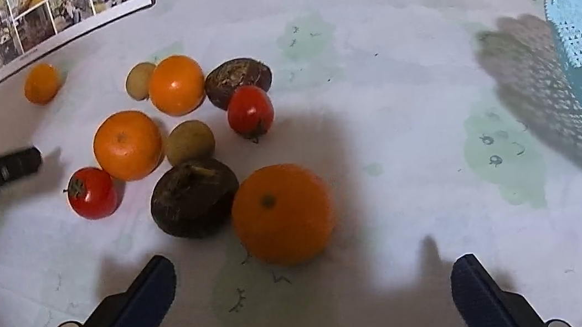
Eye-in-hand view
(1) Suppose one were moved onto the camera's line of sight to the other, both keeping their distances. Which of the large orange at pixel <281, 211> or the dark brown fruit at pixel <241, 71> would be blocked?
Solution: The dark brown fruit.
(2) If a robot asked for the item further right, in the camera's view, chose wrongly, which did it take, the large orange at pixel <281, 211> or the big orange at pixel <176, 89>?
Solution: The big orange.
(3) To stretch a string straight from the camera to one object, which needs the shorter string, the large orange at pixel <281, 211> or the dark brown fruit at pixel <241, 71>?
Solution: The large orange.
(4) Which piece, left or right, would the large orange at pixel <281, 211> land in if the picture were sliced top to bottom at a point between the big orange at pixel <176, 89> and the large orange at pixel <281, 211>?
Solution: Right.
